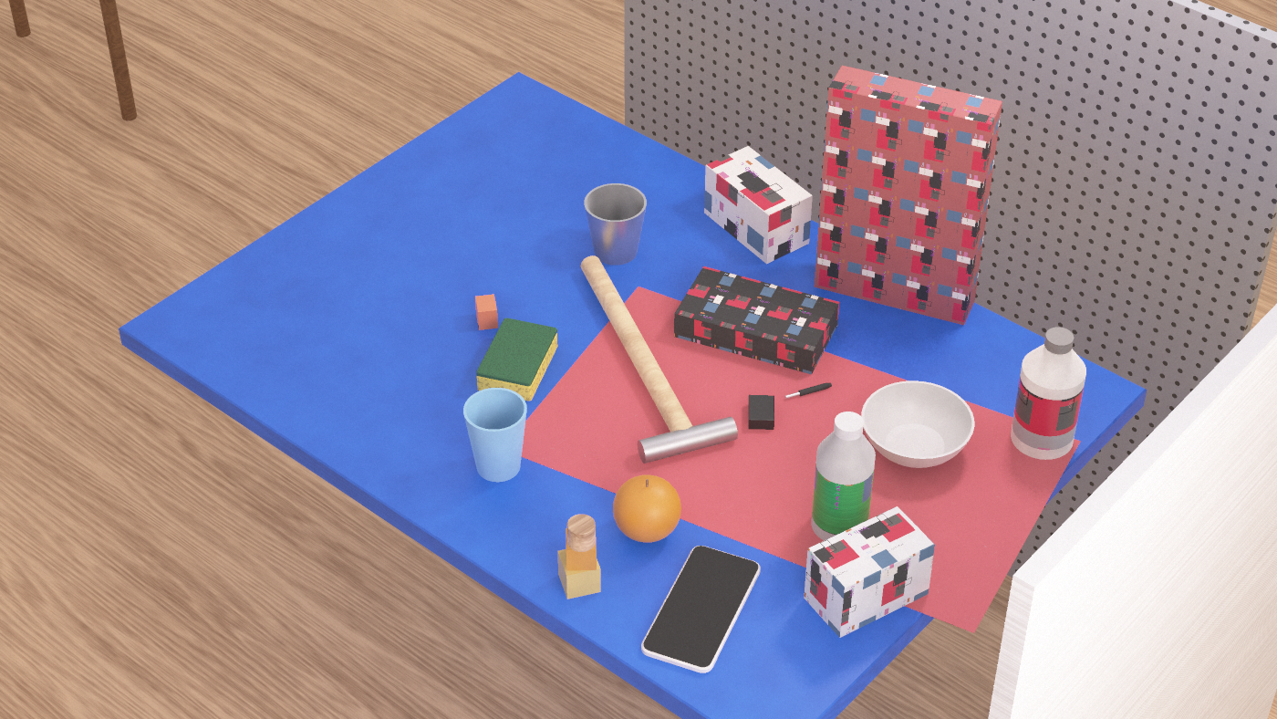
Question: Is the spot at (163,564) nearer to the camera than the cylinder at (581,533), or the other way round?
Answer: cylinder at (581,533)

Question: how much further back is the box at (905,192) compared to the spot at (1188,626)
Give it in m. No need to be exact. Digits only.
Answer: 0.3

Question: For this image, determine the depth of the bowl at (918,423). Give it in m. No need to be exact. Digits only.
Answer: 2.5

Question: I'd like the distance from the camera to the spot at (830,338). Give it in m. No need to be exact. Digits only.
Answer: 2.6

Question: farther from camera: the spot at (702,628) or the spot at (229,270)?
Answer: spot at (229,270)

Question: How far is the spot at (628,190) from where the picture was taken (m)? No need to be exact. Digits only.
Answer: 2.7

